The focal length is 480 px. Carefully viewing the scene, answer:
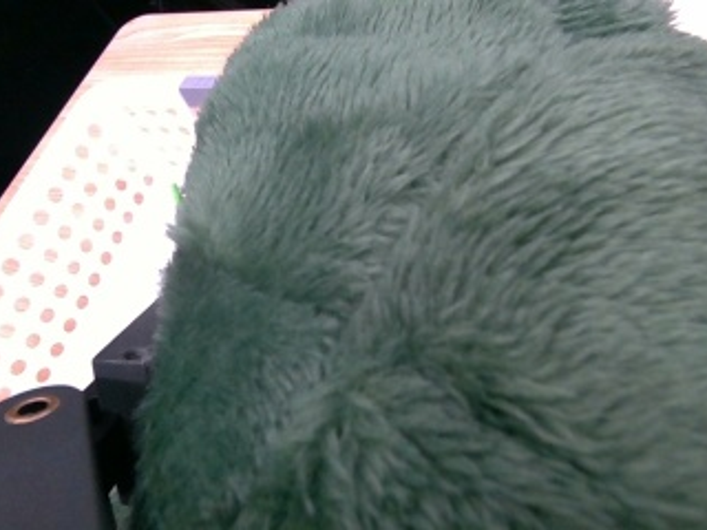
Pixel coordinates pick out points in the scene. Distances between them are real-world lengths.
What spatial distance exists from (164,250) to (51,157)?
0.09m

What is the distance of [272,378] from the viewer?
0.193ft

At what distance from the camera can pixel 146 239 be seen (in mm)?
322

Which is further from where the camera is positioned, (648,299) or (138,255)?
(138,255)

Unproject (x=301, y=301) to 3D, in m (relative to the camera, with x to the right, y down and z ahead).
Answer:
(-0.006, 0.005, 0.061)

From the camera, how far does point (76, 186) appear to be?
0.906 feet

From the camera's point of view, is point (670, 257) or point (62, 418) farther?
point (62, 418)

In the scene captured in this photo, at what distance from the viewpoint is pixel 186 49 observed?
42.0cm

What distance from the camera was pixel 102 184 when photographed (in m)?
0.29

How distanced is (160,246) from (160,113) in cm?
8.8

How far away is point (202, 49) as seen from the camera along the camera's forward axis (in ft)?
1.36

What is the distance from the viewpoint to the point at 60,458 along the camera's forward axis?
2.50 inches

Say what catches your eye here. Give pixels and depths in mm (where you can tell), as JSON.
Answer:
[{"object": "basket", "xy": [38, 255], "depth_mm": 263}, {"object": "plush", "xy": [467, 255]}]

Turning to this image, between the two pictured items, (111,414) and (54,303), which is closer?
(111,414)

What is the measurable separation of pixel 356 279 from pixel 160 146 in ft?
0.95

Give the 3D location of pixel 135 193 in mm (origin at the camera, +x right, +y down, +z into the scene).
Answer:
(-137, -46, 312)

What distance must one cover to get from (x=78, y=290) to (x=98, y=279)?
13 mm

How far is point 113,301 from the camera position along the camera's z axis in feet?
1.00
